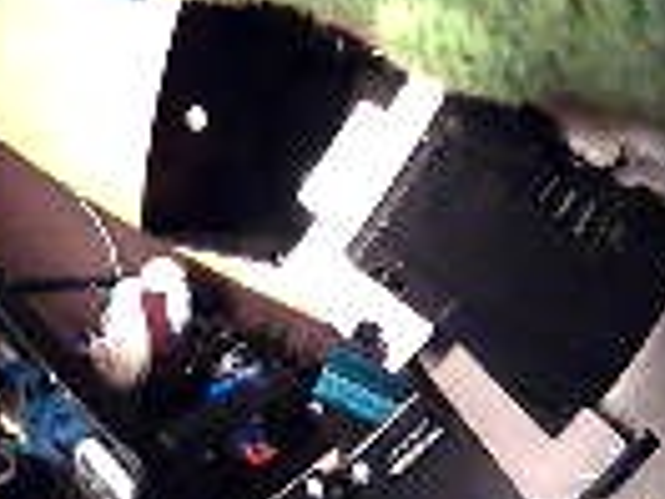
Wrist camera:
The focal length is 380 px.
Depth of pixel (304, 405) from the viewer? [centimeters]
128.5 centimetres
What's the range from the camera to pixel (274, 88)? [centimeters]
48.8 centimetres
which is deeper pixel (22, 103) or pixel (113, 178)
pixel (22, 103)
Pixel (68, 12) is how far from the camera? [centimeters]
82.5 centimetres
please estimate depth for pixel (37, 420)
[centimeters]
67.8 centimetres
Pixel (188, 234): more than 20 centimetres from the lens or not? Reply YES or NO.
YES
